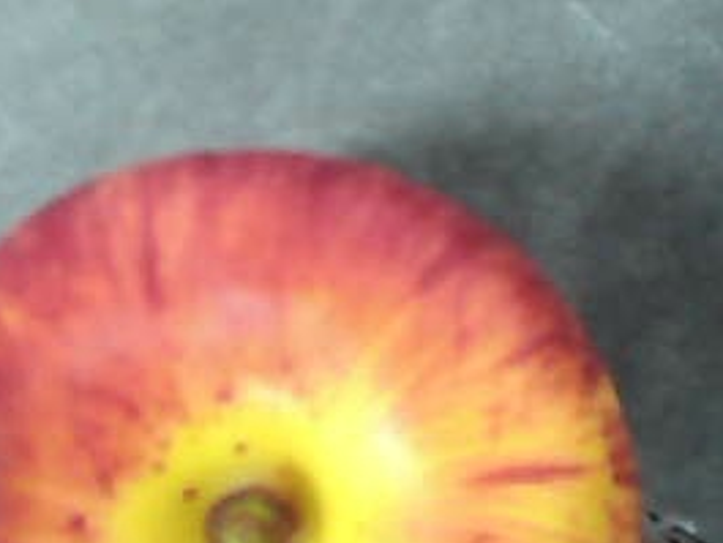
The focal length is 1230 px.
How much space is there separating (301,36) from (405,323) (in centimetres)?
7.5

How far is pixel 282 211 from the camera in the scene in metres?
0.096

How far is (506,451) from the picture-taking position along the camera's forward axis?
0.300 ft

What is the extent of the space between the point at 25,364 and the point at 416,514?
32 mm

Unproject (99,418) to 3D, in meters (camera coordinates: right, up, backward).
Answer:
(-0.020, -0.011, -0.093)

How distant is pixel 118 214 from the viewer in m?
0.097

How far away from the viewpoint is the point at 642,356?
0.493ft

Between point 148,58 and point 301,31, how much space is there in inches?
0.81

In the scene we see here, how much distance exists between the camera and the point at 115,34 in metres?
0.162

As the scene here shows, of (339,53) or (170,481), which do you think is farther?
(339,53)

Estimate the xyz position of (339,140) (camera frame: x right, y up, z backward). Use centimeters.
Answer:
(-0.3, 1.7, -15.7)

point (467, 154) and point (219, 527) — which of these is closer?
point (219, 527)

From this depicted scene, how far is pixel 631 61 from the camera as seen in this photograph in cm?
15.3

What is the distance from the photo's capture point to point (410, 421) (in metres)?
0.091

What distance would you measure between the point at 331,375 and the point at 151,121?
7.8 centimetres

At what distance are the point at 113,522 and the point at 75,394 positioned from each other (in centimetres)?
1.0

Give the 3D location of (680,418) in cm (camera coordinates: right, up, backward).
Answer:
(3.7, -1.7, -14.9)

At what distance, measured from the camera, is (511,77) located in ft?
0.507

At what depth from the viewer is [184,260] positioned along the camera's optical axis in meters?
0.095
